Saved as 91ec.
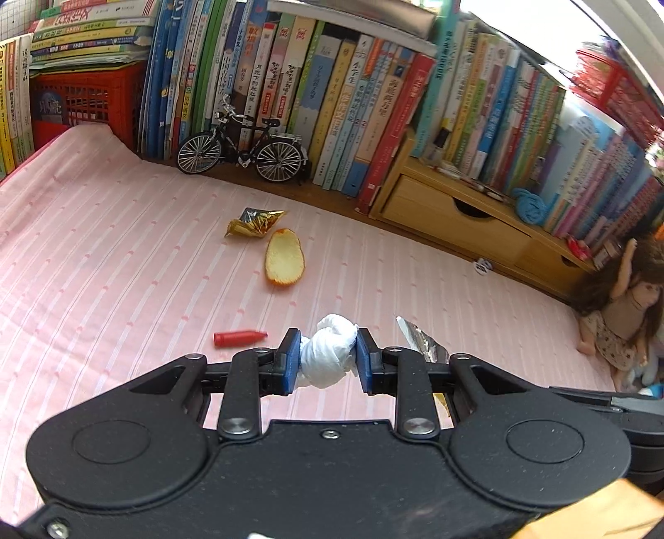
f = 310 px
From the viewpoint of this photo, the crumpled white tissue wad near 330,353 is 13.0 centimeters away.
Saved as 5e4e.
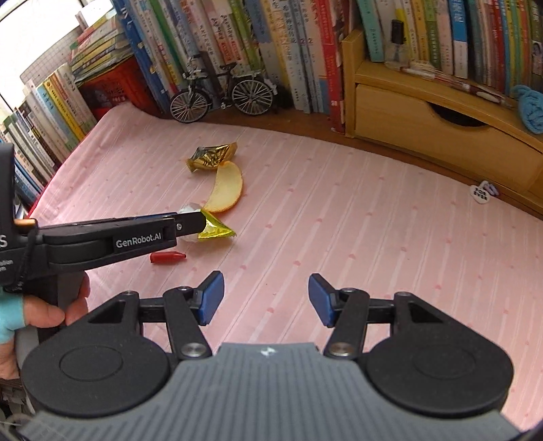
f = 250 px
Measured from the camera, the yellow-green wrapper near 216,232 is 24.4 centimeters away.
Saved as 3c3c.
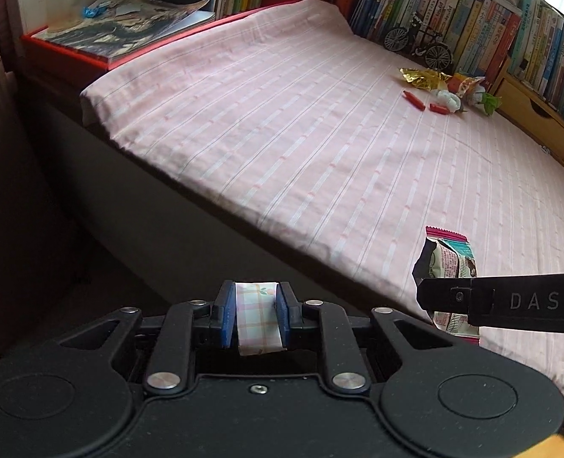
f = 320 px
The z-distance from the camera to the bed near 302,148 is 32.2 centimeters.
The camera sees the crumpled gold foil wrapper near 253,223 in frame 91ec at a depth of 31.5 centimeters.
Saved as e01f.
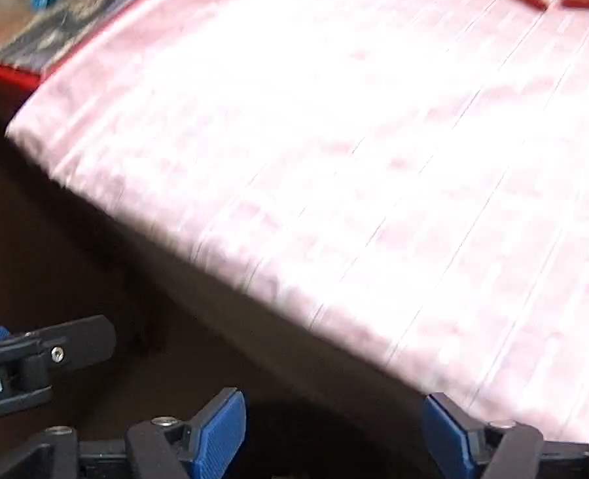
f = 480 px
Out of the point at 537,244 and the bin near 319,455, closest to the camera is the point at 537,244.
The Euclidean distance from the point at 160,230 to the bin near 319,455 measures 34.3 centimeters.
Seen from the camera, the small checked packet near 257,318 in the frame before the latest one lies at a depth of 13.4 centimeters.
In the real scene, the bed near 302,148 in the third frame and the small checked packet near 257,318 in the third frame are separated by 22.7 centimeters, point to point.
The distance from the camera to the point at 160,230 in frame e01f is 30.4 centimeters.
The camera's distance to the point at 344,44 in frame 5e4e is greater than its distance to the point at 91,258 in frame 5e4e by 10.2 centimeters.
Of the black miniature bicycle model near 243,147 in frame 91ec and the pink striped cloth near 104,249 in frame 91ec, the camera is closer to the pink striped cloth.
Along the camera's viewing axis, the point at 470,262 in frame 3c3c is 19.2 centimeters out.
